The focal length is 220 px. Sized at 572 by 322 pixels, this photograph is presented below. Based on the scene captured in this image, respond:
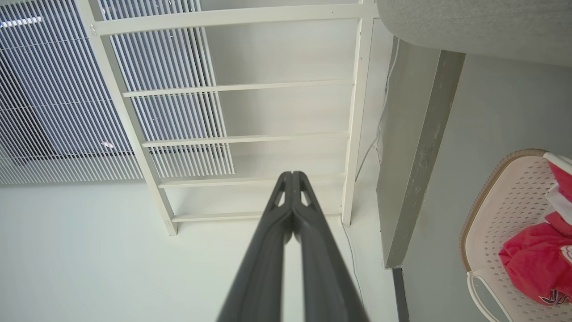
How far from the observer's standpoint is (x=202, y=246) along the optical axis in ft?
3.413

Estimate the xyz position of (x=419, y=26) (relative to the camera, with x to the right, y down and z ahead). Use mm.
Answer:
(173, -174, 276)

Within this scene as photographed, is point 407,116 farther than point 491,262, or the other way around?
point 407,116

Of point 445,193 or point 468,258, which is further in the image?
point 445,193

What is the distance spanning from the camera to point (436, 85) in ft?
2.008

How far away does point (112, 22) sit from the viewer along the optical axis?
2.176ft

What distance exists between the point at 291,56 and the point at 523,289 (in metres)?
0.984

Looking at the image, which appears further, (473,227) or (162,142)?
(162,142)

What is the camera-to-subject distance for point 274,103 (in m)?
1.044

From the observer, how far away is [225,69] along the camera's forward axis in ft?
3.179

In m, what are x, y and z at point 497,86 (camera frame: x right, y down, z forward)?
(0.489, -0.173, 0.484)

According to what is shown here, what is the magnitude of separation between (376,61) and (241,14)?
1.888 ft

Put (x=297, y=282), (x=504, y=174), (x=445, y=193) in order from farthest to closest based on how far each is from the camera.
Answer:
1. (x=297, y=282)
2. (x=445, y=193)
3. (x=504, y=174)

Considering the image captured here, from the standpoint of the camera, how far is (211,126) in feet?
2.914

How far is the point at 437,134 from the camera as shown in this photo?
68.2 cm

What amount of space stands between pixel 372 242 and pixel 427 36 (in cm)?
96.6

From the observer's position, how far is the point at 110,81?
2.411ft

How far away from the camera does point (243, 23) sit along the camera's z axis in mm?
673

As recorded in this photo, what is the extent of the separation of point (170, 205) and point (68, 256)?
56.5cm

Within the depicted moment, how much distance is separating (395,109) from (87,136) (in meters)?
1.415

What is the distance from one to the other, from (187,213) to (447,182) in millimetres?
1092

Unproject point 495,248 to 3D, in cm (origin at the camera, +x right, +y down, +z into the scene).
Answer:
(42.2, 17.7, 42.1)

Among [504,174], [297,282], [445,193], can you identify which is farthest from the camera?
[297,282]
